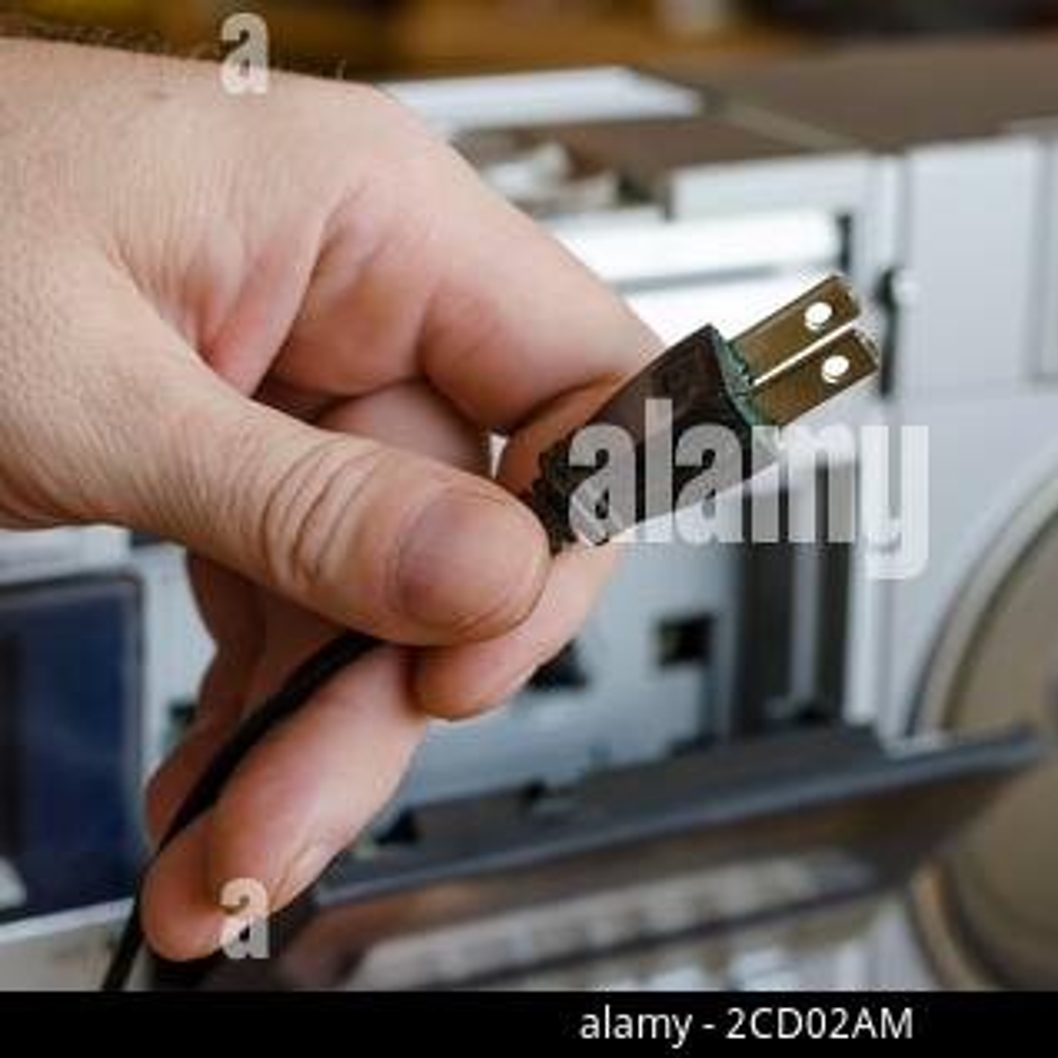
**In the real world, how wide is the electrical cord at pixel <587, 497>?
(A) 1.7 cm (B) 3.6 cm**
A

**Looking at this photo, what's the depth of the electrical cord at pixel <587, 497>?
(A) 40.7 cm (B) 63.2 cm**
B

